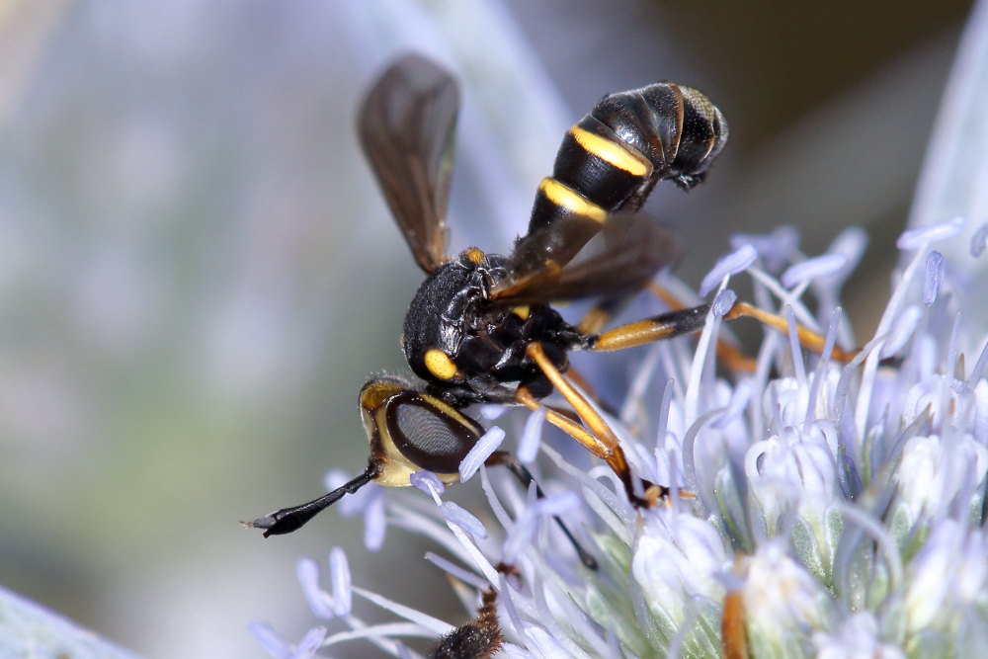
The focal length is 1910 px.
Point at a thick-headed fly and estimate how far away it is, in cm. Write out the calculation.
Location: (517, 288)
Edge pixels: (276, 534), (659, 83)
Span in pixels = sqrt((659 - 276)^2 + (534 - 83)^2) = 592 px
Physical span ≈ 1.2 cm
Depth = focal length * physical span / span in pixels = 1910 * 1.2 / 592 = 3.9 cm
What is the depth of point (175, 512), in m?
0.049
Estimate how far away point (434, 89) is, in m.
0.042
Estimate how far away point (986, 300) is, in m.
0.043
